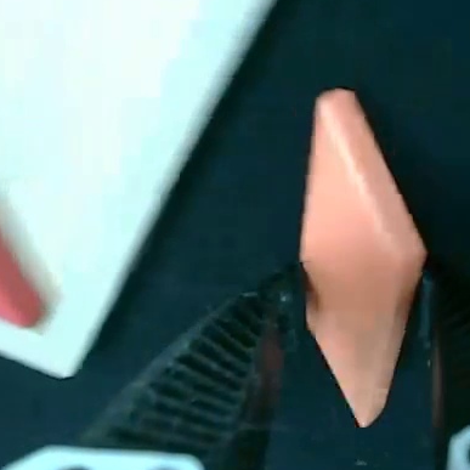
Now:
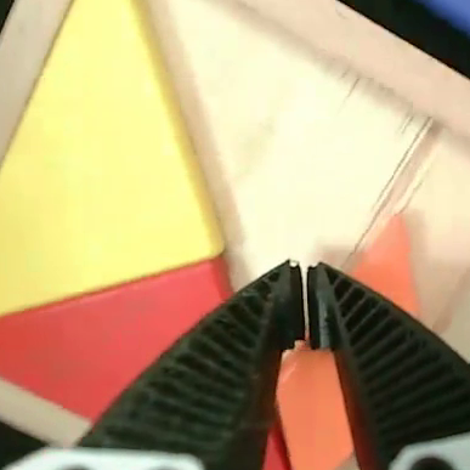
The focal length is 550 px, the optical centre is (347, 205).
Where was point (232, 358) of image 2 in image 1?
on the gripper
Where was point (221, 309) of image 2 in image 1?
on the gripper
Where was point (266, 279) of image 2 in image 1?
on the gripper
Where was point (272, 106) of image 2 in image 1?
out of view
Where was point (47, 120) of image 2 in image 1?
out of view
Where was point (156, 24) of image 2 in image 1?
out of view
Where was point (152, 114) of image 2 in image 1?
out of view
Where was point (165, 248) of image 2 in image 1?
out of view
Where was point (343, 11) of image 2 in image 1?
out of view
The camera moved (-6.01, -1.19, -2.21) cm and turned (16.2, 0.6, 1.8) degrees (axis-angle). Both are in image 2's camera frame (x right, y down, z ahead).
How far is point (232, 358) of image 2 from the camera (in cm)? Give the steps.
Match in image 1: it moves with the camera, so can't triangulate
Estimated depth ~ 9.7 cm
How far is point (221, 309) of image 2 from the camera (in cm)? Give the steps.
Match in image 1: it moves with the camera, so can't triangulate
Estimated depth ~ 10.7 cm
